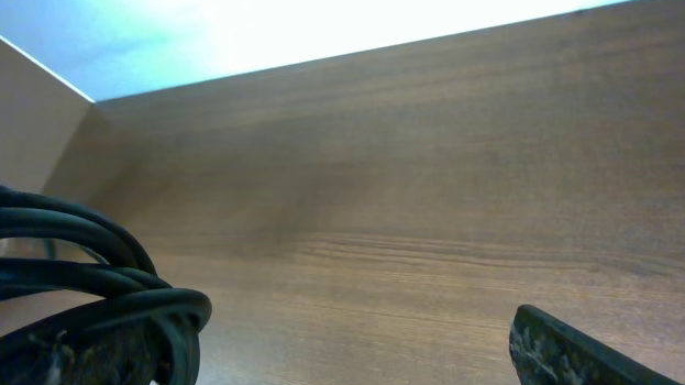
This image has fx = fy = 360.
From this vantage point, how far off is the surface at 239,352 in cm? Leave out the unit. 50.1
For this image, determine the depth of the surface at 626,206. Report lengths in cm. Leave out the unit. 41.4
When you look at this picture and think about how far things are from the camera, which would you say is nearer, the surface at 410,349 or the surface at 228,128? surface at 410,349
